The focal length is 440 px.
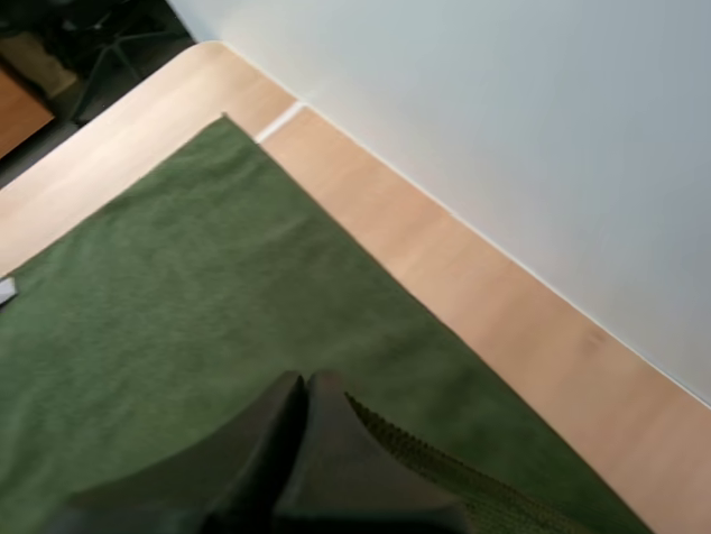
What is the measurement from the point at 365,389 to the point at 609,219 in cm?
17.3

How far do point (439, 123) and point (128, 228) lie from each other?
32.0 centimetres

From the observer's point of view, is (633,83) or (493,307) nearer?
(633,83)

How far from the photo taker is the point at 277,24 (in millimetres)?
335

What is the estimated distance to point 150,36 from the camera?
176.0 cm

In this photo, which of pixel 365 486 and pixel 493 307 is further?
pixel 493 307

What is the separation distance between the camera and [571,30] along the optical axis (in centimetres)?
13.4

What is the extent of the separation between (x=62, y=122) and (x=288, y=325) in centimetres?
209.6

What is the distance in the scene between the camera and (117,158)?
0.478m

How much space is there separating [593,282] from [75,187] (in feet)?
1.668

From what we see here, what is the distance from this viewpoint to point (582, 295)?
0.253 metres

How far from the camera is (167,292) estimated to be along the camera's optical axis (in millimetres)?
368

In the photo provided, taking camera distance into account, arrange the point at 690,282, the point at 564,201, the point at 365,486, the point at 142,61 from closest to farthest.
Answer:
1. the point at 365,486
2. the point at 690,282
3. the point at 564,201
4. the point at 142,61

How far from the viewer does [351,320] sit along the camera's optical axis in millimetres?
306

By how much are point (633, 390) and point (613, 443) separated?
0.105ft

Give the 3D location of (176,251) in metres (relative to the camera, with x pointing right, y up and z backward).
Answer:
(-0.158, 0.013, -0.386)

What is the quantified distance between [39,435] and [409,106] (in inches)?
14.35

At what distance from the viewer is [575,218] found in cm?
20.3

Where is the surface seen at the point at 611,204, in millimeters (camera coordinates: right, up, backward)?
(105, 26, -176)

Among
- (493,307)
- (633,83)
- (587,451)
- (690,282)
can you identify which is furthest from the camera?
(493,307)

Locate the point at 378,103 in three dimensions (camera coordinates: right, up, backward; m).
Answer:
(0.015, 0.110, -0.292)

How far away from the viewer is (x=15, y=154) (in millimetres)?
1889

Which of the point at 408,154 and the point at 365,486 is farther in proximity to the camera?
the point at 408,154
